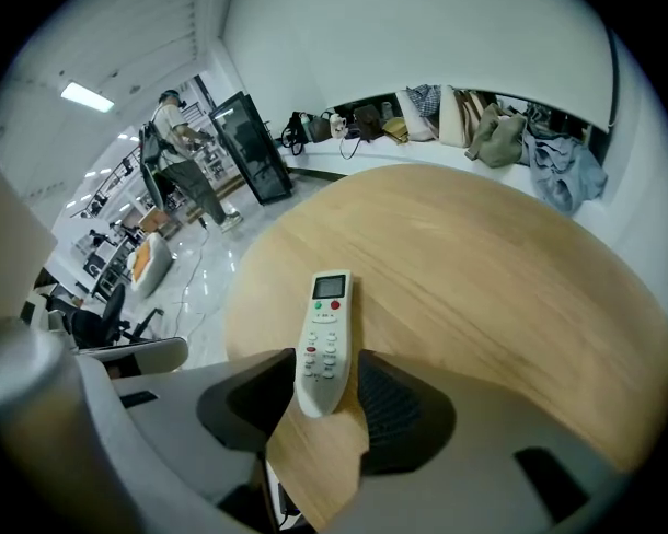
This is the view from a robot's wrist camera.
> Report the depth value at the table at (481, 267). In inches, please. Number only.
5.6
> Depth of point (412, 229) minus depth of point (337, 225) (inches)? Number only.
-1.8
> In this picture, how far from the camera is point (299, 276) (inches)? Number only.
8.0
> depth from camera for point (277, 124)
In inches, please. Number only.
65.6
